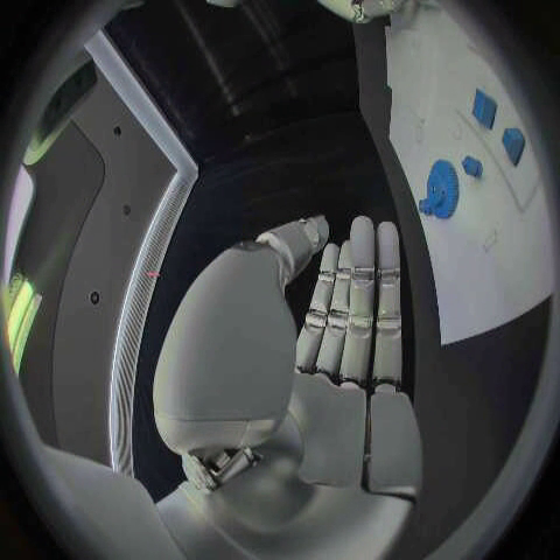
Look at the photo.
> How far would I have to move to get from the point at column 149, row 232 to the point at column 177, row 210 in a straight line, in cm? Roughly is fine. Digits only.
32
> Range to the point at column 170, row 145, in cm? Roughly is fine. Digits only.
112
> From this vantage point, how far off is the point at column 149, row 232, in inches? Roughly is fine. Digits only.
43
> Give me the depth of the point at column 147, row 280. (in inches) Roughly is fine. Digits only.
41
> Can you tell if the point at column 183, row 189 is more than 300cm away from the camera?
No.
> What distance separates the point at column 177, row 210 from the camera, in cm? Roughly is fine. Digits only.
125
